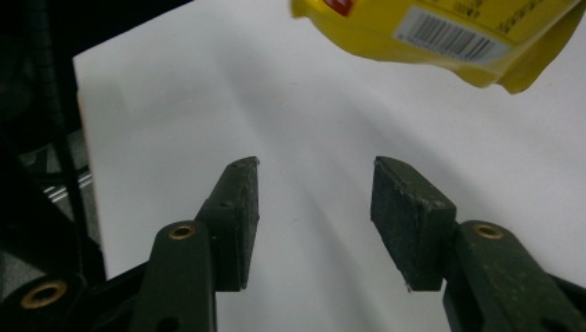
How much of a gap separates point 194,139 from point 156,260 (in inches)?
6.47

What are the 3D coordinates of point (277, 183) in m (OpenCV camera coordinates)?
(-0.009, 0.011, 0.182)

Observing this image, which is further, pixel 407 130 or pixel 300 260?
pixel 407 130

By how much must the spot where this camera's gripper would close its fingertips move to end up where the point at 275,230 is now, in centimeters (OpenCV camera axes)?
(-1.8, 2.9, 5.4)

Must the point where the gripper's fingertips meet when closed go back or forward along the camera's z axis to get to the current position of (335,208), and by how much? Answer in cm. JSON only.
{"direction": "forward", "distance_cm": 5.4}

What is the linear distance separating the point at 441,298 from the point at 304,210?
0.253ft

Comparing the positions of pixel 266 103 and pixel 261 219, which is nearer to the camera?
pixel 261 219

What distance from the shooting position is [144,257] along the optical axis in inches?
6.77

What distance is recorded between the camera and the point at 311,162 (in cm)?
18.5

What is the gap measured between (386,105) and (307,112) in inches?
2.06

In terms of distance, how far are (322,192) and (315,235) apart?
2.6 cm

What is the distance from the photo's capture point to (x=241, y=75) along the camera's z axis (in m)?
0.24

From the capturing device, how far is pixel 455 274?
0.212 ft

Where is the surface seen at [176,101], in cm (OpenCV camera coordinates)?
(-9.3, -5.1, 23.9)

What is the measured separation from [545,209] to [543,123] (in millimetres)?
55

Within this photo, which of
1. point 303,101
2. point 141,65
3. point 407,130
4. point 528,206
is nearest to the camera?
point 528,206

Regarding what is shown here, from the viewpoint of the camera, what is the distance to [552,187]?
5.87 inches

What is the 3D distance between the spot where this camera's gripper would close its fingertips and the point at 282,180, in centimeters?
7.1

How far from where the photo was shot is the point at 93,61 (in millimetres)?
291

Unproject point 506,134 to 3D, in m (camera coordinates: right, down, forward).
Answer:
(0.121, -0.017, 0.169)

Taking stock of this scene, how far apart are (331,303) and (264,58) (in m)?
0.19

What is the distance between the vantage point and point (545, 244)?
0.14 meters

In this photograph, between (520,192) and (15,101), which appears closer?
(520,192)

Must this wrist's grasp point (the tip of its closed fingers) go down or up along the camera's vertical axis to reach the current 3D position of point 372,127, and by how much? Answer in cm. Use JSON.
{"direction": "up", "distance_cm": 3.0}

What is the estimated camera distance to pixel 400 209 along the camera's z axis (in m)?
0.08

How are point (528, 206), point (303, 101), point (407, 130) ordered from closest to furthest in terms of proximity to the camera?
point (528, 206) → point (407, 130) → point (303, 101)

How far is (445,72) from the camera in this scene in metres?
0.20
